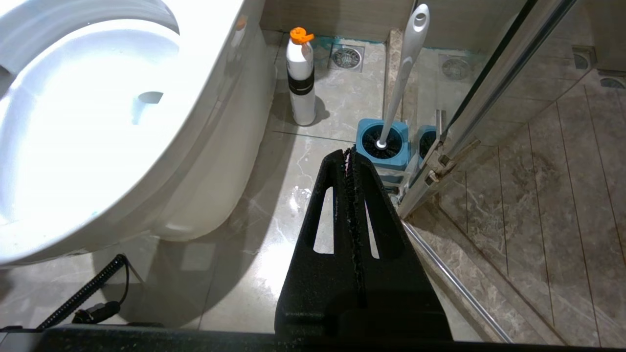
Is a white bottle visible?
Yes
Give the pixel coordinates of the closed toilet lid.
I don't see the closed toilet lid anywhere in the frame.
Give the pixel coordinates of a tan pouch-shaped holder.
I can't spot any tan pouch-shaped holder.
Is the spot at pixel (319, 61) more in the foreground than the holder?
No
Point to the bowl.
(98, 147)
